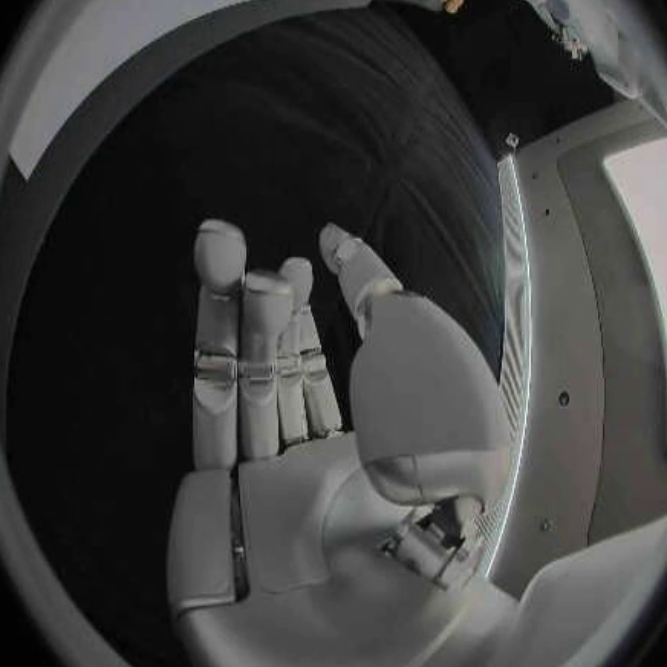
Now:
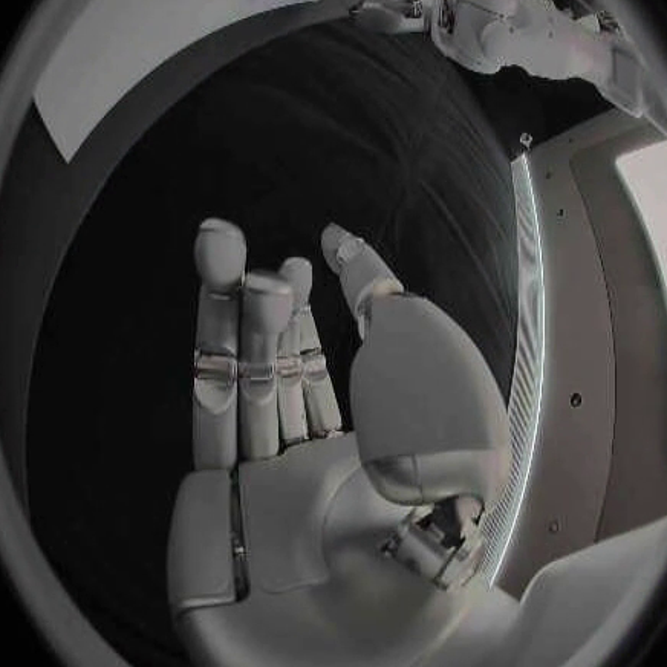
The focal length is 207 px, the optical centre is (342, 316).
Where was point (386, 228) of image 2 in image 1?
[368, 229]
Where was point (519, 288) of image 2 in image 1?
[505, 287]
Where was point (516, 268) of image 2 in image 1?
[502, 268]
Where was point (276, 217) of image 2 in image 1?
[253, 219]
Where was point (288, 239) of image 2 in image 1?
[266, 241]
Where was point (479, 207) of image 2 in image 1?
[465, 207]
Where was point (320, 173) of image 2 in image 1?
[300, 173]
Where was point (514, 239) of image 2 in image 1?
[500, 239]
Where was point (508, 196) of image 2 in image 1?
[494, 196]
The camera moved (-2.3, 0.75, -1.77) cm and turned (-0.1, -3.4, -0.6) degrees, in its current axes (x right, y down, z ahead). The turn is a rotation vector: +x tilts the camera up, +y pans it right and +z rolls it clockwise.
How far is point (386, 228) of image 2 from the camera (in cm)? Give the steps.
In image 1: (368, 229)
Lens distortion: too large to triangulate
Depth by eye: about 77.0 cm
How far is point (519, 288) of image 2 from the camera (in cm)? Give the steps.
In image 1: (505, 287)
Lens distortion: too large to triangulate
Depth by eye: about 146.0 cm
